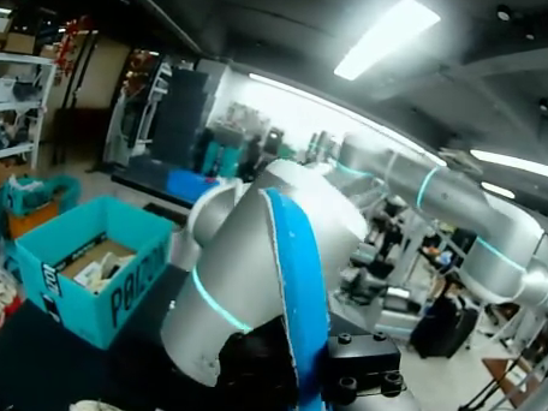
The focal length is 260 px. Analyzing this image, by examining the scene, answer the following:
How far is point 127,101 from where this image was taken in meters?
3.24

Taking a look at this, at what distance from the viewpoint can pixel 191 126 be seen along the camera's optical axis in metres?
1.66

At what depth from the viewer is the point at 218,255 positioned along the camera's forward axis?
0.16 metres

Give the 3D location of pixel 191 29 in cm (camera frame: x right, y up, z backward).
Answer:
(-142.0, 281.2, -320.9)

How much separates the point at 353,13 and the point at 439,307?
3.17m

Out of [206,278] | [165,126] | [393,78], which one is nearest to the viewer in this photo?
[206,278]

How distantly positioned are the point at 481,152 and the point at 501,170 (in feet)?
3.13

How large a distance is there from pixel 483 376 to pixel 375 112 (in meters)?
4.59

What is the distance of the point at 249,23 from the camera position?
333.7cm

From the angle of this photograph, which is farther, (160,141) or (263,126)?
(263,126)

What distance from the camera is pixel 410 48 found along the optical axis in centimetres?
224.6

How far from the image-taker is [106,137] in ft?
10.82

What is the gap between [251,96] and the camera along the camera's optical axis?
453.3 centimetres

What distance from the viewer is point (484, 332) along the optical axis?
7.346 feet

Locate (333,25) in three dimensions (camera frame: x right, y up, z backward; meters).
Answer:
(0.670, 2.350, -2.631)

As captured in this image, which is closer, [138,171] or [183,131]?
[138,171]

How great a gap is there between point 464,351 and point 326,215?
303.2cm

